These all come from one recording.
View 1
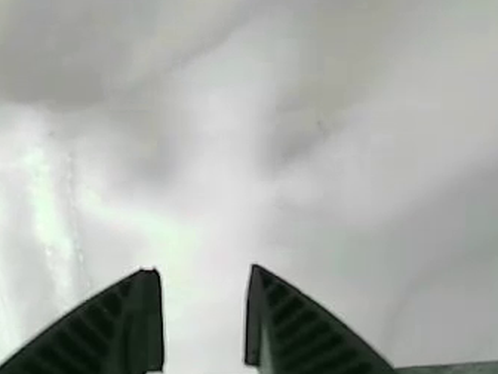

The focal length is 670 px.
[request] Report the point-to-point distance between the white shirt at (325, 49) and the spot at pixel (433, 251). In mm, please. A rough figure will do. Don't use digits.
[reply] Sixty-eight millimetres
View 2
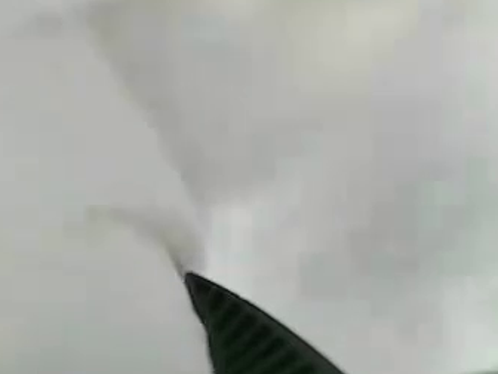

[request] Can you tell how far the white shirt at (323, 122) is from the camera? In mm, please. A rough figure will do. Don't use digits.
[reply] One hundred fifty-three millimetres
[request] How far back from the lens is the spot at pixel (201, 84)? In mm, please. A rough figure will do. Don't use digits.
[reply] One hundred forty-five millimetres
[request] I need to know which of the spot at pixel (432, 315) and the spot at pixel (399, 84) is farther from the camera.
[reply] The spot at pixel (432, 315)
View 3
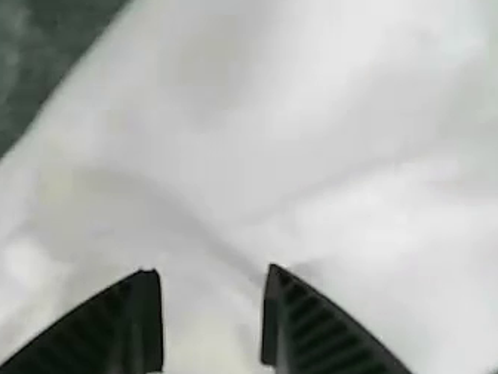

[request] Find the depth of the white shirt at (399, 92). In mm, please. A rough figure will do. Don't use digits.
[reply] One hundred fifty-six millimetres
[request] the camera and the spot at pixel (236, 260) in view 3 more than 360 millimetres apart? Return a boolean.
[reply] False
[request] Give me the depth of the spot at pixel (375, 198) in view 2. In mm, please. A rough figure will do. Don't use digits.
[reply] One hundred fifty-four millimetres
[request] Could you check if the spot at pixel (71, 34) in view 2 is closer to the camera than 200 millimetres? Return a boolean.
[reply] True
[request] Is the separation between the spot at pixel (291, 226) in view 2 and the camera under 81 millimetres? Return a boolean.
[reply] False
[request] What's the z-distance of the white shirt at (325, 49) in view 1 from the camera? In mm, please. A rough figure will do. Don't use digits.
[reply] One hundred twenty-six millimetres
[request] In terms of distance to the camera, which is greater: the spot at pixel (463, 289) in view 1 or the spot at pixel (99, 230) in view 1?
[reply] The spot at pixel (463, 289) in view 1
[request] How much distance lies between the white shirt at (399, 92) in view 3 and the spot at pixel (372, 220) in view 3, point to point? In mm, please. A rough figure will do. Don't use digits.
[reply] Thirty-one millimetres
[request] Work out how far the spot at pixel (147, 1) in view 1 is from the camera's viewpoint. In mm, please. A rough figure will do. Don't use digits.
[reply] One hundred fourteen millimetres
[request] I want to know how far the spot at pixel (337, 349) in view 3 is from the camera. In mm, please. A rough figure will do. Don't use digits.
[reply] One hundred seven millimetres
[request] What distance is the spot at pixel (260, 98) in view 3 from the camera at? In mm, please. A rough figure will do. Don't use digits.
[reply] One hundred fifty-seven millimetres
